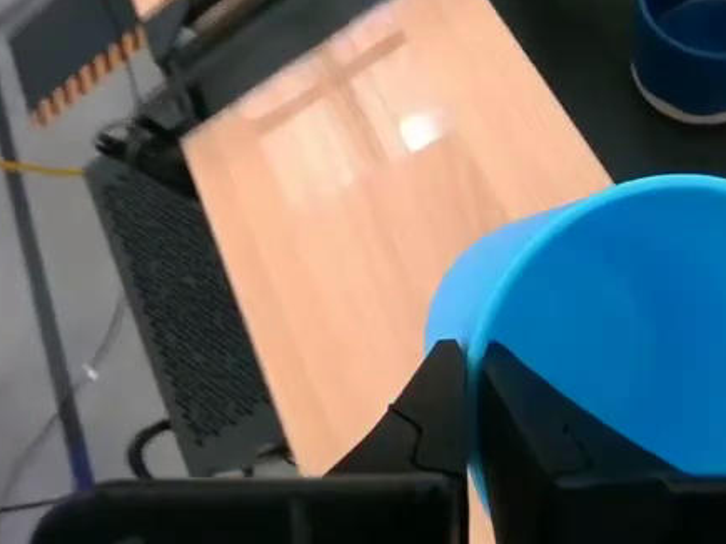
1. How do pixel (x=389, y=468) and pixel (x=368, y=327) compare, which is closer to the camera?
Pixel (x=389, y=468), I think.
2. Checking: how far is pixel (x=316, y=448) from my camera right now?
Close to 269 millimeters.
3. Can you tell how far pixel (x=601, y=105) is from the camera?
Somewhere near 386 millimeters.
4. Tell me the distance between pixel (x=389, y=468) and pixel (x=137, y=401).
Around 1733 millimeters, point to point.
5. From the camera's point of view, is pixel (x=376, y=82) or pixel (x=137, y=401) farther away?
It's pixel (x=137, y=401).
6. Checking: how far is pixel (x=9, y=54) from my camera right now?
About 2309 millimeters.
